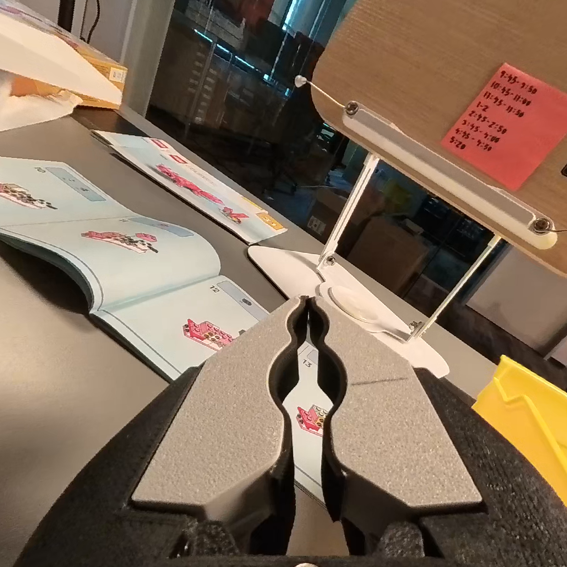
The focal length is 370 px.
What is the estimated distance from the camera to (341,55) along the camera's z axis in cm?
38.6

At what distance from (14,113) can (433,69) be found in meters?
0.40

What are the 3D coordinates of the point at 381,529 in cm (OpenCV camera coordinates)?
(1.9, 4.6, 6.2)

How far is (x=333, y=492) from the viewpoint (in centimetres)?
7.1

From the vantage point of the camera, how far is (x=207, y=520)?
59 millimetres

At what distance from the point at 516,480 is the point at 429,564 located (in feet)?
0.09

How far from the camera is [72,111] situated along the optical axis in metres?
0.52

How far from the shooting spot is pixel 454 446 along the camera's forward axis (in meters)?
0.07

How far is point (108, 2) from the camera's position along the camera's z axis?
3106mm

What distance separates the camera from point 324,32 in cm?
534.7

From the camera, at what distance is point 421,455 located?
6.7 cm

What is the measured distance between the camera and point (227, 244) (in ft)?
1.32

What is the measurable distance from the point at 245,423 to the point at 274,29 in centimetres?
485.7

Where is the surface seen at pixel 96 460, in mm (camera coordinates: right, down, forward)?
(-36, 35, 71)

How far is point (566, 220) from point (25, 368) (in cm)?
36.4

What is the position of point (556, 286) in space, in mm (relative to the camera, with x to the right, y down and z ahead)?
(2601, 45, 3335)

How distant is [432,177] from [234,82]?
4156 millimetres
